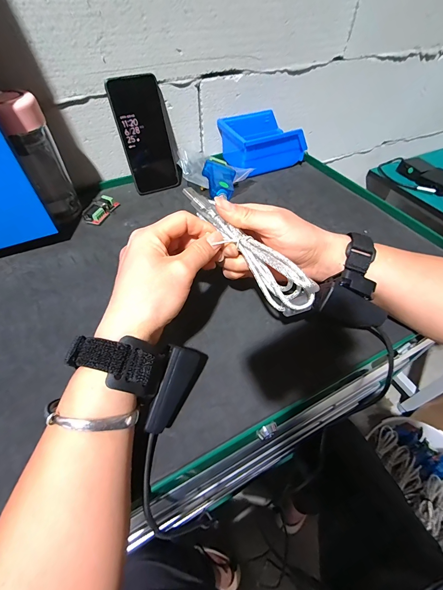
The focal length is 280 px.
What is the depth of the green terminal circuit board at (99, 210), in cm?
44.6
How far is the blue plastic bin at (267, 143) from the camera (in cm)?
53.0
